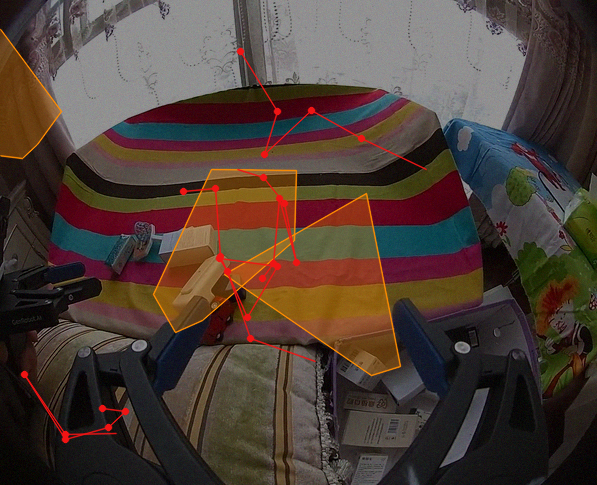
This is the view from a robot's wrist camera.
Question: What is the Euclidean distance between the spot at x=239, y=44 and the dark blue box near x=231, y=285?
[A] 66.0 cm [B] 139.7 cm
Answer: A

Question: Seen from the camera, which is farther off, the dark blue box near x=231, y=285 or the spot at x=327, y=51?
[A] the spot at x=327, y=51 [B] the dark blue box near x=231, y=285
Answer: A

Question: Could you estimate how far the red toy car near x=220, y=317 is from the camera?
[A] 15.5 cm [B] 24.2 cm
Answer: B

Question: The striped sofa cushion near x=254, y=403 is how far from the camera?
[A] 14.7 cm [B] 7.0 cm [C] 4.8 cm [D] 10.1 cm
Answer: A

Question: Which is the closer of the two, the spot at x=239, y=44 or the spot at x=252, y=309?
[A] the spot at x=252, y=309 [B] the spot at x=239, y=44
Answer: A

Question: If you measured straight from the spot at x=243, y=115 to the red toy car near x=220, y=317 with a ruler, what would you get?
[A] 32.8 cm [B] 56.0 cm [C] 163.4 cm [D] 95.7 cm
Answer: B

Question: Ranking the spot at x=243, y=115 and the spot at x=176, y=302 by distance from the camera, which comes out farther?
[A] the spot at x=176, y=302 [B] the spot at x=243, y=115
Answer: B

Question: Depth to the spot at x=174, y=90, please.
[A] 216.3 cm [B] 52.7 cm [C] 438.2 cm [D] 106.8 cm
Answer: B

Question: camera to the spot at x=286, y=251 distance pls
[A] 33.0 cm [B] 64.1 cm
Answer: A

